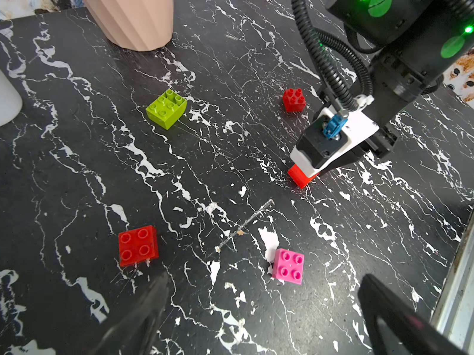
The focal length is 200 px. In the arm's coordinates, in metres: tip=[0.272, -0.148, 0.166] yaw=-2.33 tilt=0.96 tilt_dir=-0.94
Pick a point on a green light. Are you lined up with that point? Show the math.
Green light: at (468, 30)
Where the gripper would land if it went straight down: (231, 283)
Gap right in the picture ≈ 0.136 m
Gap up in the picture ≈ 0.151 m
Picture right, in the arm's axes = (cos(yaw), sin(yaw)) = (cos(-2.33), sin(-2.33)) = (-0.688, -0.725)
Picture up, in the arm's axes = (-sin(yaw), cos(yaw)) = (0.725, -0.688)
Move = gap right × picture right + gap up × picture up = 0.136 × (-0.688, -0.725) + 0.151 × (0.725, -0.688) = (0.016, -0.202) m
Target = tip + move = (0.272, -0.148) + (0.016, -0.202) = (0.288, -0.350) m
Distance to move = √(0.016² + (-0.202)²) = 0.203 m
Lined up (within 0.02 m)? 0.203 ≥ 0.02, so no
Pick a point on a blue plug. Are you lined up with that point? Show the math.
Blue plug: at (334, 124)
Where the gripper would land if it went straight down: (231, 283)
Gap right in the picture ≈ 0.079 m
Gap up in the picture ≈ 0.132 m
Picture right, in the arm's axes = (cos(yaw), sin(yaw)) = (cos(-2.33), sin(-2.33)) = (-0.688, -0.725)
Picture up, in the arm's axes = (-sin(yaw), cos(yaw)) = (0.725, -0.688)
Move = gap right × picture right + gap up × picture up = 0.079 × (-0.688, -0.725) + 0.132 × (0.725, -0.688) = (0.041, -0.148) m
Target = tip + move = (0.272, -0.148) + (0.041, -0.148) = (0.313, -0.296) m
Distance to move = √(0.041² + (-0.148)²) = 0.154 m
Lined up (within 0.02 m)? 0.154 ≥ 0.02, so no
